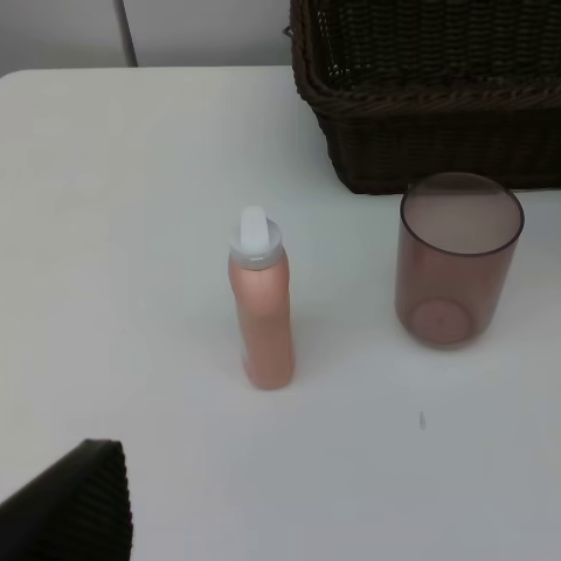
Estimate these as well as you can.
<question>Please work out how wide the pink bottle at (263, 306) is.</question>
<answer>0.029m</answer>
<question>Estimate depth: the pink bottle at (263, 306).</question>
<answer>0.382m</answer>
